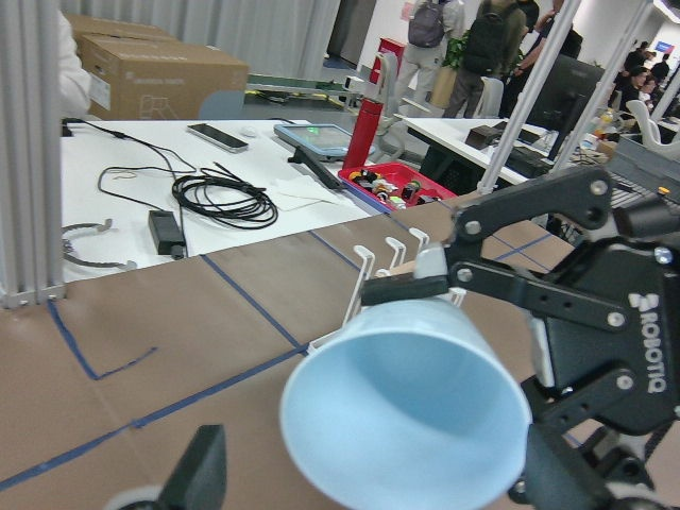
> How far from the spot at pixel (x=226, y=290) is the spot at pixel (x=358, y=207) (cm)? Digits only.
62.4
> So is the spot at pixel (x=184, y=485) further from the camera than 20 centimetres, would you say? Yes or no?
No.
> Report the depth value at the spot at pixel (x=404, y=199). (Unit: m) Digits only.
1.369
